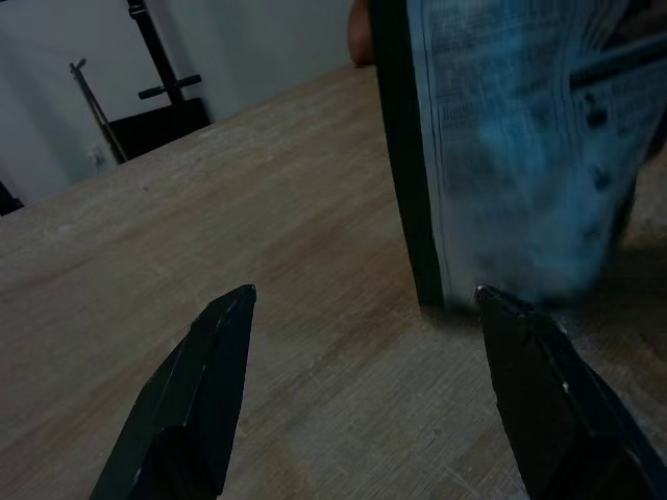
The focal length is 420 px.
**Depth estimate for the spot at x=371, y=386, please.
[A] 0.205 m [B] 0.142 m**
A

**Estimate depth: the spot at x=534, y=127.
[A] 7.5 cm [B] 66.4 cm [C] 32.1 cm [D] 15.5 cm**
D

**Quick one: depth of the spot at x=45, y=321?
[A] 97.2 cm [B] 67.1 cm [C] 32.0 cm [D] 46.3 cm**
C

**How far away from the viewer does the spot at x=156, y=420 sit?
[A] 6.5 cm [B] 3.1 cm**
A

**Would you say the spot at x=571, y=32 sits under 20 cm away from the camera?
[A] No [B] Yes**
B

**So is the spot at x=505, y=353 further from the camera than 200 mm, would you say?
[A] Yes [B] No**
B

